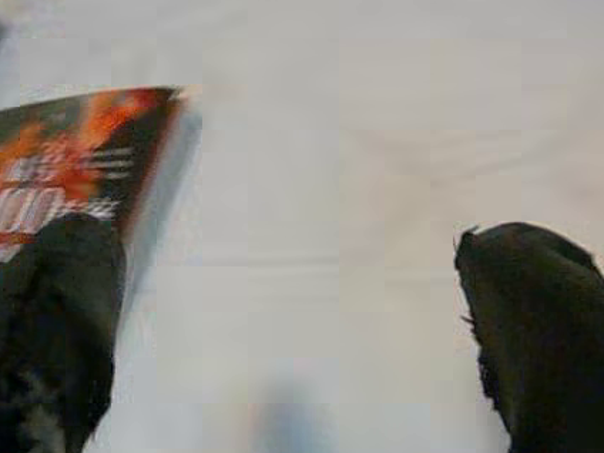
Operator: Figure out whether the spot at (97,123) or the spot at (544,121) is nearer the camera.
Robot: The spot at (544,121).
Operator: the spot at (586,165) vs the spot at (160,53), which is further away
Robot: The spot at (160,53).
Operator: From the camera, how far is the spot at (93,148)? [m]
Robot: Approx. 0.267 meters.
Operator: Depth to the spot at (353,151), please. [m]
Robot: Approx. 0.244 meters.
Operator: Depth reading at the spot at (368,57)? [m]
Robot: Approx. 0.273 meters.
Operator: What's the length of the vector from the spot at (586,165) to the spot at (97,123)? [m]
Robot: Approx. 0.212 meters.
